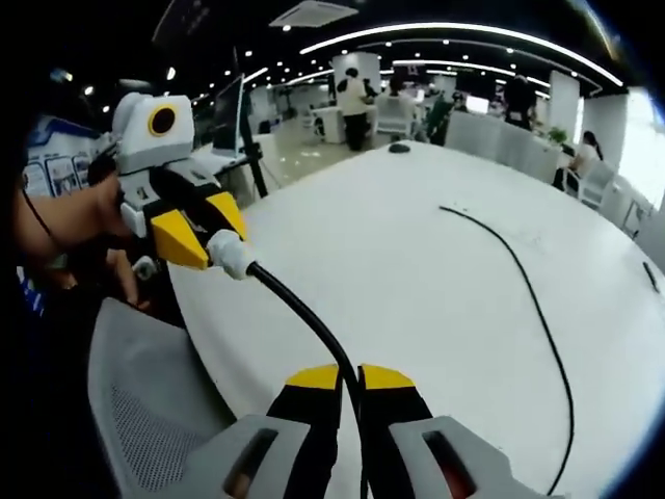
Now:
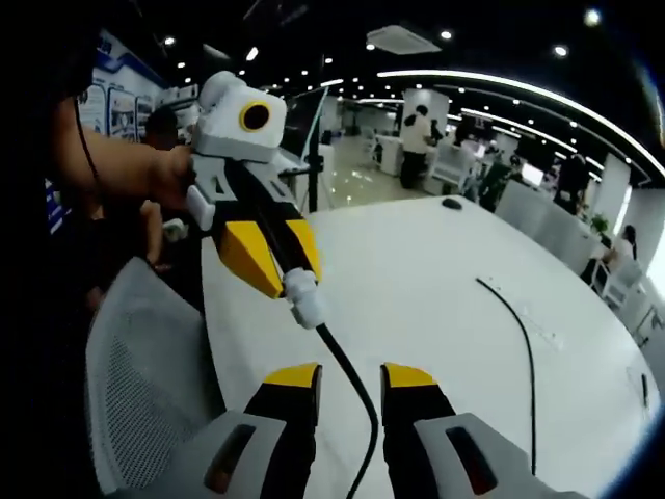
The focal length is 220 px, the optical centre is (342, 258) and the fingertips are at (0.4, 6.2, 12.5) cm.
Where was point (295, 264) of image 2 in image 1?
[216, 229]
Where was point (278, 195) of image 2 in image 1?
[199, 180]
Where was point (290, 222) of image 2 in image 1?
[210, 198]
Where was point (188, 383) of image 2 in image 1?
[191, 399]
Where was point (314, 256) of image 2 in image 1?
[237, 219]
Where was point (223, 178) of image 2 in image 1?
[148, 185]
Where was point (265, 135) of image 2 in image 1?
[176, 134]
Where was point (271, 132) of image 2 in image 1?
[181, 129]
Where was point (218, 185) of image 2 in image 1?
[144, 193]
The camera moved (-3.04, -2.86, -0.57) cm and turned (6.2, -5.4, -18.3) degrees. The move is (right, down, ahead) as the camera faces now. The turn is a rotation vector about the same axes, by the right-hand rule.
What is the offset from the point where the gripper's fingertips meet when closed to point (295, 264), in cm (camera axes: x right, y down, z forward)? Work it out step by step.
Match in image 1: (216, 229)
Lens distortion: too large to triangulate
Depth by eye ≈ 13.1 cm
Right of the camera = (x - centre x) · depth / focal length = (295 - 342) · 13.1 / 220 = -2.8 cm
Down from the camera = (y - centre y) · depth / focal length = (264 - 258) · 13.1 / 220 = 0.4 cm
From the fingertips = (right, down, depth) - fingertips = (-2.8, 0.4, 13.1) - (0.4, 6.2, 12.5) = (-3.2, -5.8, 0.6) cm
Between the fingers? no
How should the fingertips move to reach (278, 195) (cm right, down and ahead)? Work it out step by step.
Match in image 1: (199, 180)
Lens distortion: too large to triangulate
Depth by eye ≈ 16.0 cm
Right of the camera ≈ -4.9 cm
Down from the camera ≈ -4.9 cm
From the fingertips = (right, down, depth) - fingertips = (-4.9, -4.9, 16.0) - (0.4, 6.2, 12.5) = (-5.3, -11.1, 3.5) cm
Between the fingers? no
